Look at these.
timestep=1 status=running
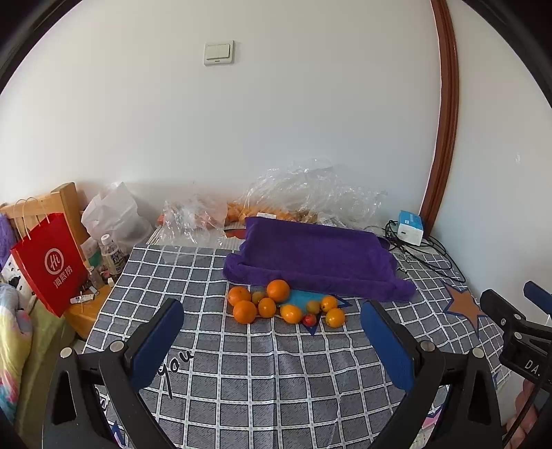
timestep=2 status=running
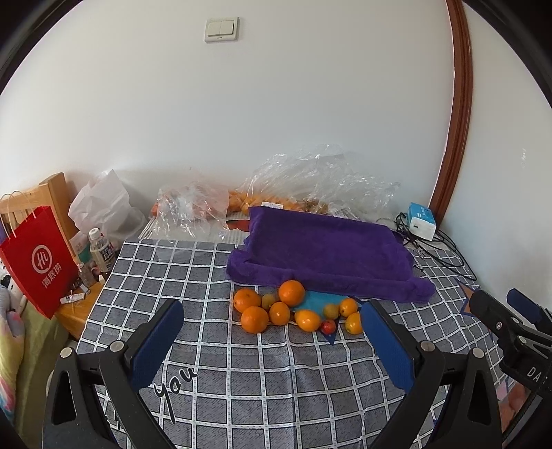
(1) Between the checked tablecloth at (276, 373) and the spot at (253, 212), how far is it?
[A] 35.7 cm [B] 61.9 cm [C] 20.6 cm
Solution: [A] 35.7 cm
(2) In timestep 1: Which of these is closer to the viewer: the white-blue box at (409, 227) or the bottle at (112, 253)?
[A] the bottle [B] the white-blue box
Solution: [A] the bottle
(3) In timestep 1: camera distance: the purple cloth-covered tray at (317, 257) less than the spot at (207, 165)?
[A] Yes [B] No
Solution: [A] Yes
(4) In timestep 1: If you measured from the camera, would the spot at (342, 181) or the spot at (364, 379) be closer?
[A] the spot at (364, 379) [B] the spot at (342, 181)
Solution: [A] the spot at (364, 379)
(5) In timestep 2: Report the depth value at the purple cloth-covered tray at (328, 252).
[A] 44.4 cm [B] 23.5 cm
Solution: [A] 44.4 cm
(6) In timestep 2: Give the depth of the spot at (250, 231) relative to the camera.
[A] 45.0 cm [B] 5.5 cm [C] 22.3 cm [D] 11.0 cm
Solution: [A] 45.0 cm
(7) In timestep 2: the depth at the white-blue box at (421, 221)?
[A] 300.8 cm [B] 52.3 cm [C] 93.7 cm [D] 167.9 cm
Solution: [B] 52.3 cm
